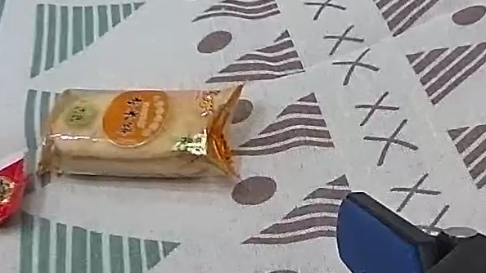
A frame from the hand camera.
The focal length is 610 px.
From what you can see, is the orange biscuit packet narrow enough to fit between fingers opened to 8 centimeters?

yes

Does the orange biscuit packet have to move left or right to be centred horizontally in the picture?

right

